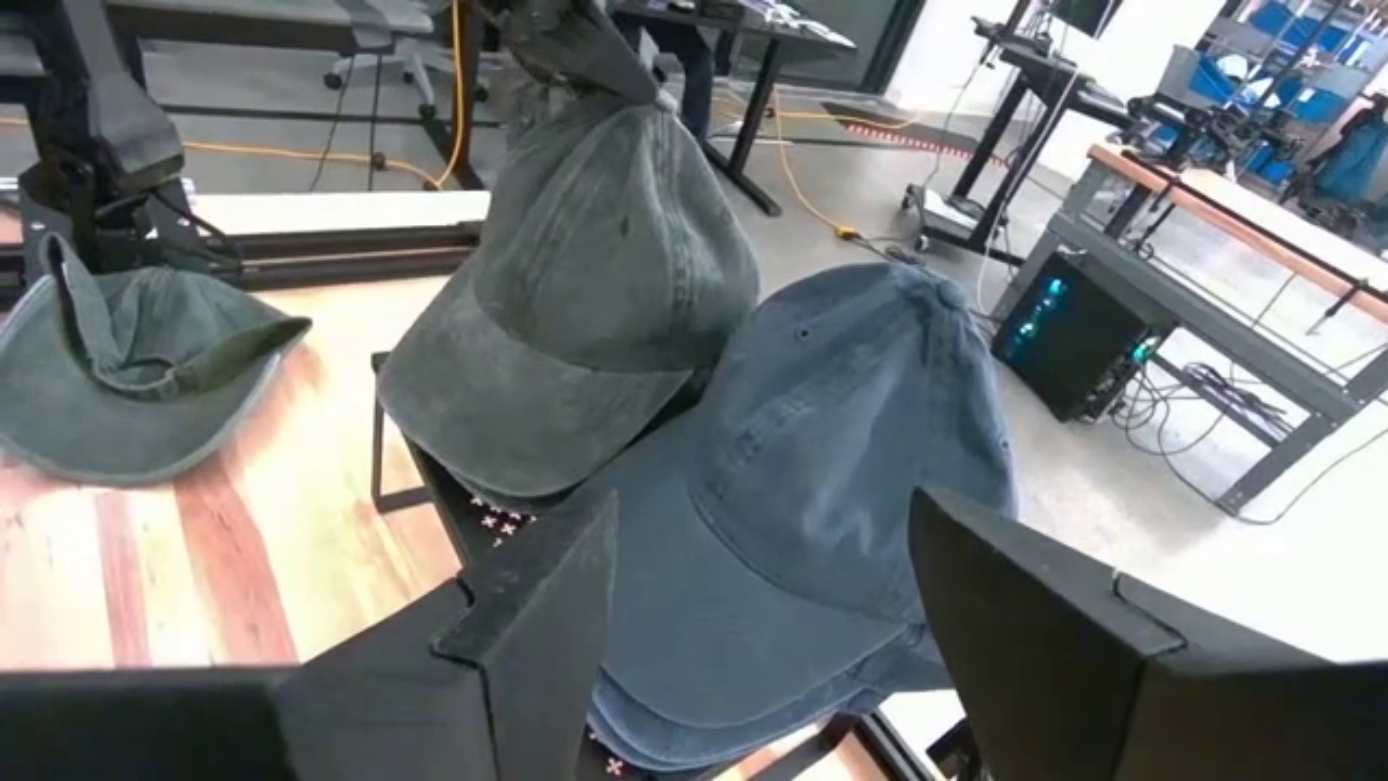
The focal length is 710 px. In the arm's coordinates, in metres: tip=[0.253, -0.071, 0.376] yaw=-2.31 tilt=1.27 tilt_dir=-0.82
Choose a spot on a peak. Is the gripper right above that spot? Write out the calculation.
Peak: pixel (617, 135)
Going straight down, the gripper lands: below the picture
Offset right in the picture: about -0.047 m
Offset up in the picture: about 0.293 m
Picture right, in the arm's axes = (cos(yaw), sin(yaw)) = (cos(-2.31), sin(-2.31)) = (-0.674, -0.739)
Picture up, in the arm's axes = (-sin(yaw), cos(yaw)) = (0.739, -0.674)
Move = offset right * picture right + offset up * picture up = -0.047 * (-0.674, -0.739) + 0.293 * (0.739, -0.674) = (0.248, -0.163) m
Goal = tip + move = (0.253, -0.071) + (0.248, -0.163) = (0.501, -0.234) m
Distance to move = sqrt(0.248^2 + (-0.163)^2) = 0.297 m
Lined up (within 0.02 m)? 0.297 >= 0.02, so no
